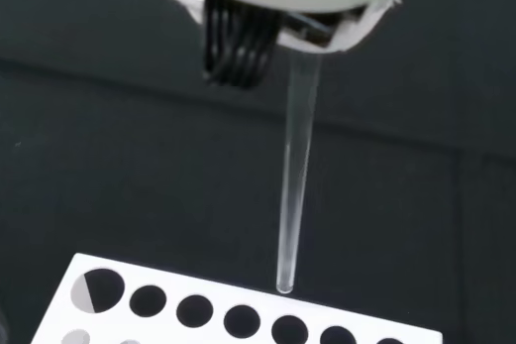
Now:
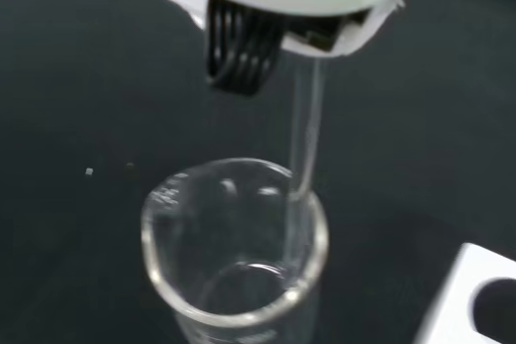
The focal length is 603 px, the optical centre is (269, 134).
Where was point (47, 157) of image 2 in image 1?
out of view
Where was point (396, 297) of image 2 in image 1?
hidden
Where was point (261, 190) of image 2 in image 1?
out of view
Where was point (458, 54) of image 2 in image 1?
[121, 137]
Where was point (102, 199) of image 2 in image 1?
out of view
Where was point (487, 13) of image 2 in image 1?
[143, 106]
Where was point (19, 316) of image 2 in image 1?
out of view
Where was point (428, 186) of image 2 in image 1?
[96, 231]
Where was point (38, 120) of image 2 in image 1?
out of view
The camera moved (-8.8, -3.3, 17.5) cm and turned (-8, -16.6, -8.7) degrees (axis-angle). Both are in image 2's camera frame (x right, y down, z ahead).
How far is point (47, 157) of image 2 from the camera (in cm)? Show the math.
Match in image 1: out of view, so can't triangulate
Estimated depth ≈ 36.9 cm
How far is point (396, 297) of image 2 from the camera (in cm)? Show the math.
Match in image 1: hidden, so can't triangulate
Estimated depth ≈ 30.9 cm
